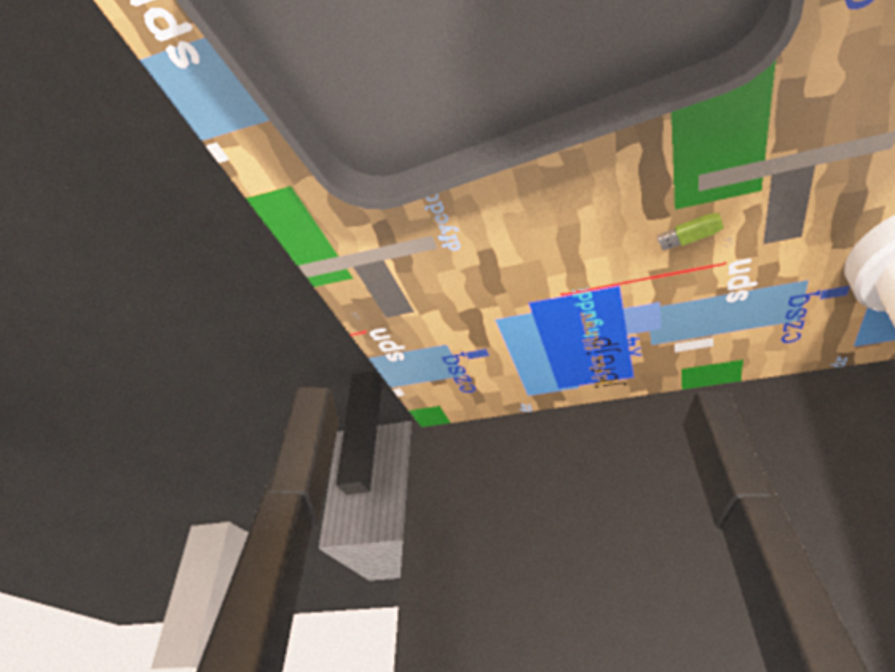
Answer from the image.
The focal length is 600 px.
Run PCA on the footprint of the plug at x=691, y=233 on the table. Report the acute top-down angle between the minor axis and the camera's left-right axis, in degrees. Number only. 57
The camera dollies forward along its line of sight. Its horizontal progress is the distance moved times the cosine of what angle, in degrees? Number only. 37
